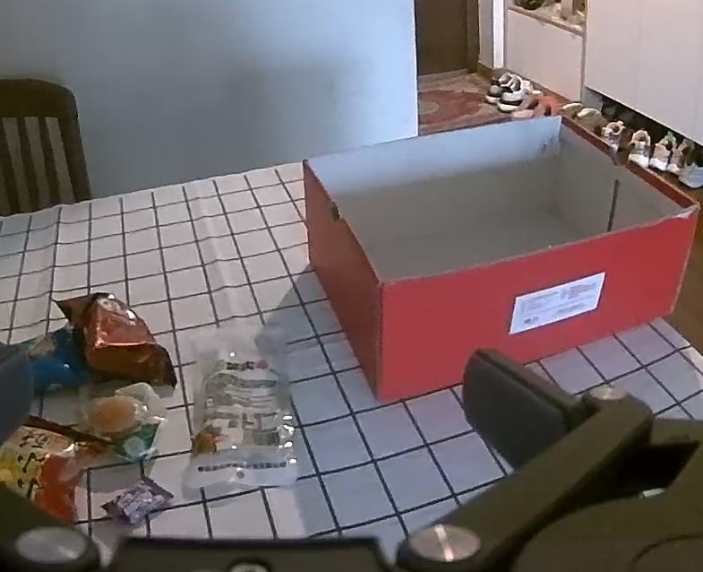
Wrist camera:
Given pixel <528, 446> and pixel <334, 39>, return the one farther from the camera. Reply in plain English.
It would be pixel <334, 39>.
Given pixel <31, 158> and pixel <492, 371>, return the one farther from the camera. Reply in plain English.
That's pixel <31, 158>.
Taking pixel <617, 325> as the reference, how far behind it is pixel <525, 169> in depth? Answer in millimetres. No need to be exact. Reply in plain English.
By about 138mm.
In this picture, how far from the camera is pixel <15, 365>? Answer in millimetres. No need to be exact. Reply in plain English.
That's 110mm.
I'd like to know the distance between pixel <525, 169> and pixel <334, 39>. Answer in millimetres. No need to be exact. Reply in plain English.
862mm or so.
